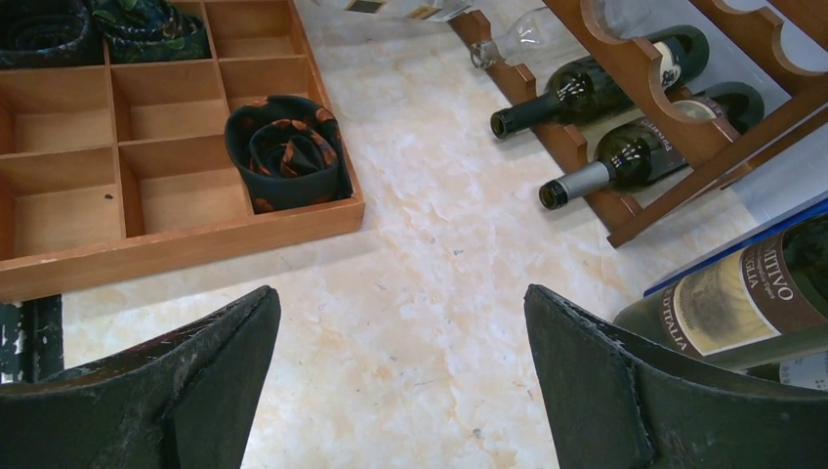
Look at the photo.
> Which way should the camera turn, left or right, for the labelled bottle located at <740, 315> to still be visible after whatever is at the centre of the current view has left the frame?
right
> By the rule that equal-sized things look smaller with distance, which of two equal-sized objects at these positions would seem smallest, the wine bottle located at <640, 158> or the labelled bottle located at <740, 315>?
the wine bottle
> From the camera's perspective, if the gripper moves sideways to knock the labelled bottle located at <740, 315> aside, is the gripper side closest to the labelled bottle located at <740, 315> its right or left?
right
